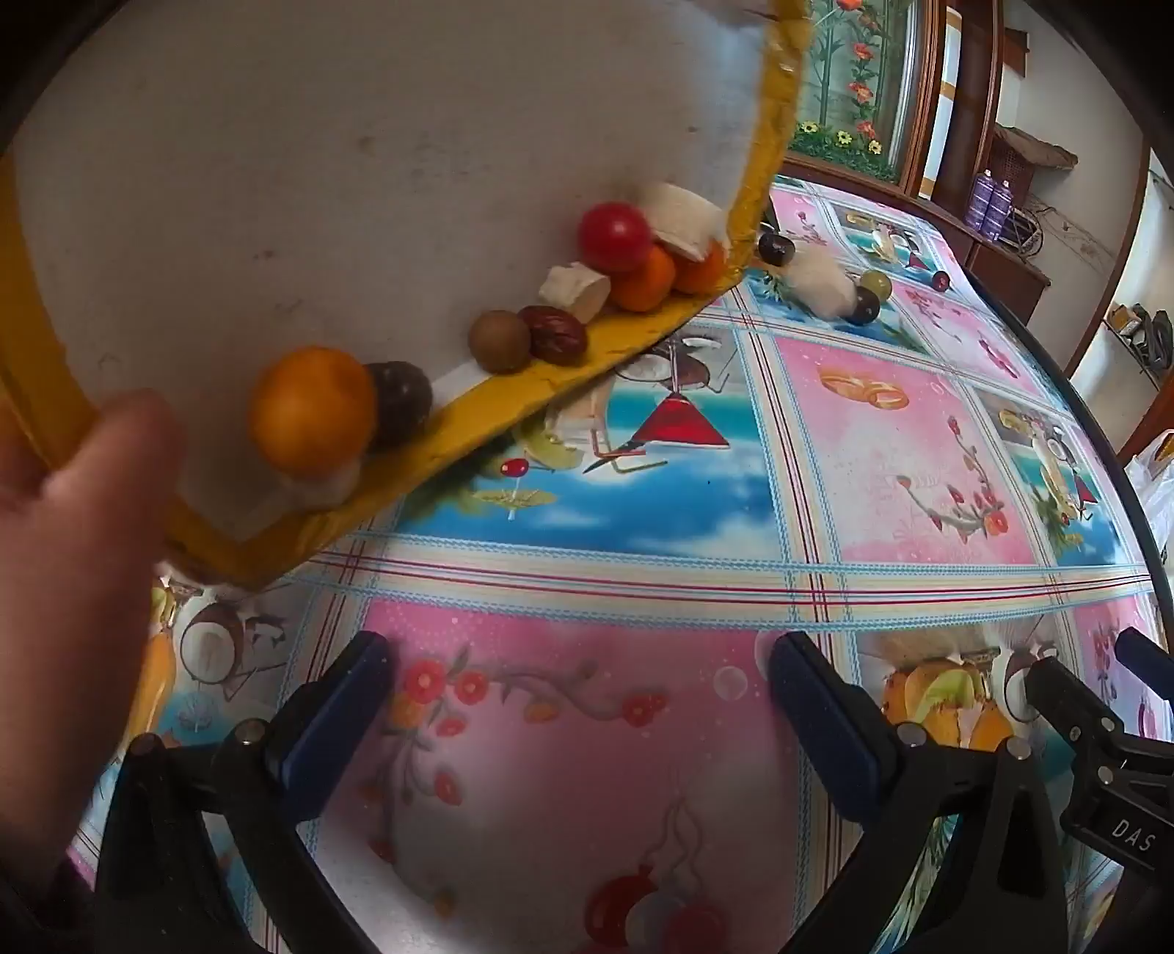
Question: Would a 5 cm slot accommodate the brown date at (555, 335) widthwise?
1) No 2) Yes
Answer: 2

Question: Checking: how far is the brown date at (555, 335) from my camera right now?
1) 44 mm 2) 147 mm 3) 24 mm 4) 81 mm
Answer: 2

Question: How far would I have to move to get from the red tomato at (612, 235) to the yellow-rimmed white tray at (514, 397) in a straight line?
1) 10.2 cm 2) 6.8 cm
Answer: 2

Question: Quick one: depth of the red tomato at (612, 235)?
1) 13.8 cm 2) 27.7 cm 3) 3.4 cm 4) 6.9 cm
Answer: 1

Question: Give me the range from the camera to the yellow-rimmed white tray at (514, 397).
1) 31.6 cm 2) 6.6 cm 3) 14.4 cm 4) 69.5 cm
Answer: 3

